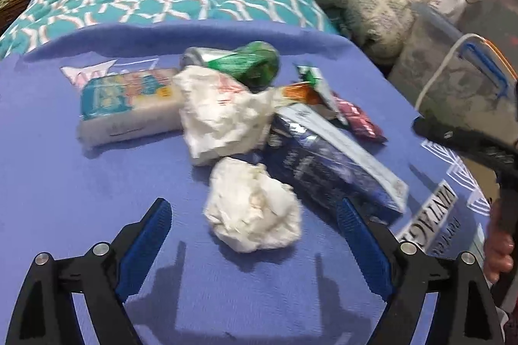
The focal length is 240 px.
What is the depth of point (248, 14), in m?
0.44
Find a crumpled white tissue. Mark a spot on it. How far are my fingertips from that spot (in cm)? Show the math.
Where the fingertips would meet: pixel (255, 201), depth ≈ 13.1 cm
Crumpled white tissue: pixel (253, 208), depth ≈ 12.9 cm
Ahead = object depth - fingertip depth = 12.9 - 13.1 = -0.2 cm
Right of the fingertips ≈ -0.1 cm
Down from the fingertips ≈ 0.4 cm
Distance = sqrt(ahead^2 + right^2 + down^2) = sqrt((-0.2)^2 + (-0.1)^2 + 0.4^2) = 0.5 cm
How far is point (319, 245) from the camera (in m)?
0.16
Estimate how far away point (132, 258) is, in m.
0.07
